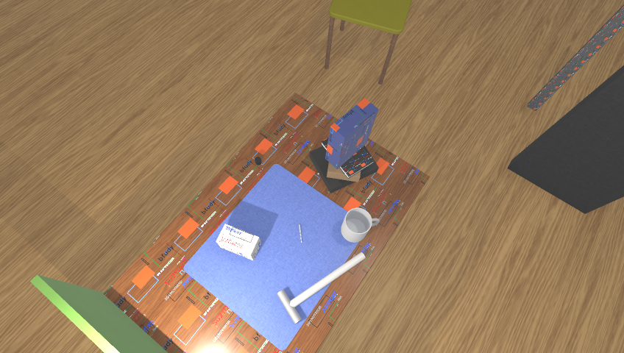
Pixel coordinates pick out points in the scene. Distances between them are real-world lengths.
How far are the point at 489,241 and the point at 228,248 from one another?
58.59 inches

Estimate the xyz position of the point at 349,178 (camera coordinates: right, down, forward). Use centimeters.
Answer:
(13.9, 0.7, 131.3)

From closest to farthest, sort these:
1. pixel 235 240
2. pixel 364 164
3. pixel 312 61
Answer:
pixel 235 240, pixel 364 164, pixel 312 61

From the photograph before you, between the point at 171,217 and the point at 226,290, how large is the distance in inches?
36.30

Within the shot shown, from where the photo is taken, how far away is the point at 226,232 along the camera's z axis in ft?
3.877

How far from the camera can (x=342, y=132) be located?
43.14 inches

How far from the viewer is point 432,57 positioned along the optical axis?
253.3cm

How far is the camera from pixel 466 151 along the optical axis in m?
2.219

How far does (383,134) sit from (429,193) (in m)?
0.456

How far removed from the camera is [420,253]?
1933mm

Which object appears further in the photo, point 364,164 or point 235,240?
point 364,164

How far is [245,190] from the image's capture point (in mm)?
1343

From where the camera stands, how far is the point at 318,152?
1.379 m

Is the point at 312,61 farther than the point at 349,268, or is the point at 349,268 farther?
the point at 312,61

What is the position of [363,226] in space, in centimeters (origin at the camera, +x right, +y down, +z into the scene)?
(18.8, 18.2, 129.6)

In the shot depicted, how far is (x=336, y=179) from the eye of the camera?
4.378ft

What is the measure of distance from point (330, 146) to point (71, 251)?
5.057 feet

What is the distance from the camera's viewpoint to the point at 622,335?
1.801 meters

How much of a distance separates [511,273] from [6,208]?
273.4 cm

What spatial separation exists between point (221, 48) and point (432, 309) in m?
2.103

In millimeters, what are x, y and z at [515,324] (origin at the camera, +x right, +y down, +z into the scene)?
(1022, 745, 1800)

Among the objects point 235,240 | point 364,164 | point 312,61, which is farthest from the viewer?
point 312,61

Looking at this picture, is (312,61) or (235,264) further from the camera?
(312,61)
